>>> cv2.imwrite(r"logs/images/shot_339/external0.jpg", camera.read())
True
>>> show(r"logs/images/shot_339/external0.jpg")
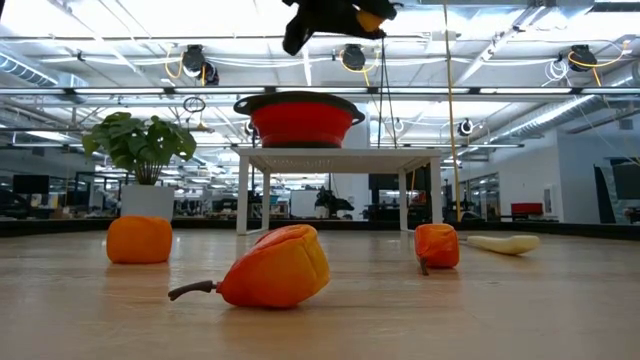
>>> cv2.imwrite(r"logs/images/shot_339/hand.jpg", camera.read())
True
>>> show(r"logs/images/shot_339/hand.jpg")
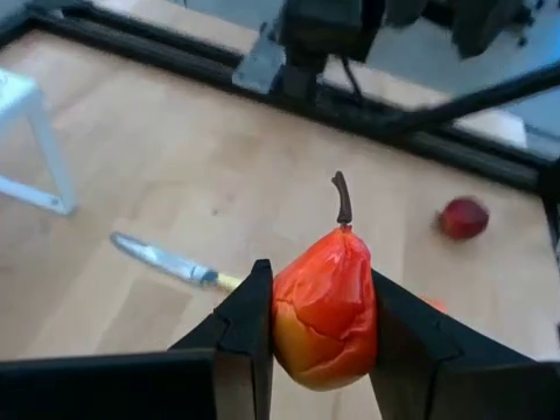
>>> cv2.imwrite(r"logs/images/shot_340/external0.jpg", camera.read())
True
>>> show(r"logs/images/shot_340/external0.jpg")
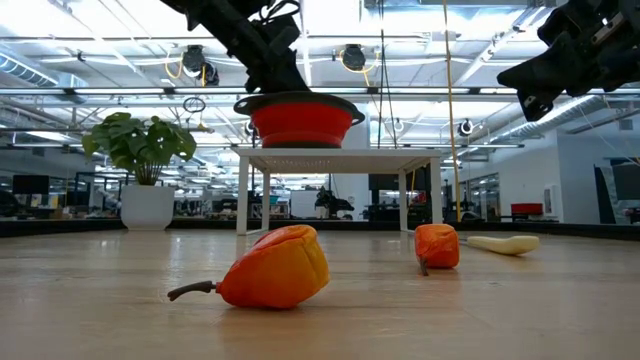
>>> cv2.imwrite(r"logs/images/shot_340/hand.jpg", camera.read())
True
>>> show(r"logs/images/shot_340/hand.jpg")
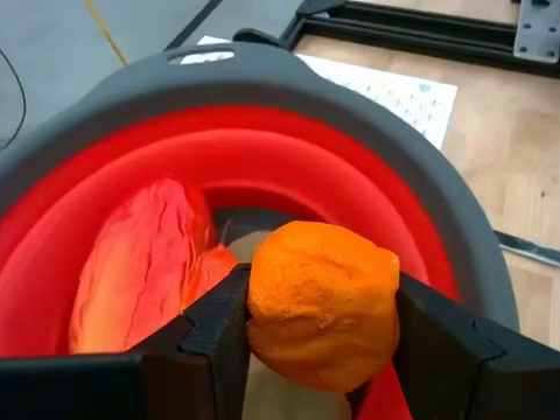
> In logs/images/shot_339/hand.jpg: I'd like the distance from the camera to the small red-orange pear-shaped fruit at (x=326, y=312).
8.1 cm, roughly.
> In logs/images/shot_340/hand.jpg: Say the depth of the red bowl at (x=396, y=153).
That's 14.8 cm.
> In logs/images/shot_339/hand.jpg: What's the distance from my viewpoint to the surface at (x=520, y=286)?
It's 40.1 cm away.
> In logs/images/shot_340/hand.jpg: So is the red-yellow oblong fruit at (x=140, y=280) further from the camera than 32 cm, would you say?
no
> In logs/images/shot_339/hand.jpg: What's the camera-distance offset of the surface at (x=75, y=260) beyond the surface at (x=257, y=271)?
By about 22.5 cm.
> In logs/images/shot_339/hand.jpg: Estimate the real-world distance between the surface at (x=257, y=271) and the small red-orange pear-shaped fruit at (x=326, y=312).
I'd say 2.5 cm.
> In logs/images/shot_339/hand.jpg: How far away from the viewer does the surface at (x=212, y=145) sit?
44.2 cm from the camera.
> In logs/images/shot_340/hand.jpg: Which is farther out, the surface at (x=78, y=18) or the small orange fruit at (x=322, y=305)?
I'd go with the surface at (x=78, y=18).
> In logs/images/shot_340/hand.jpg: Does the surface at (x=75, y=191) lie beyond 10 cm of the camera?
yes
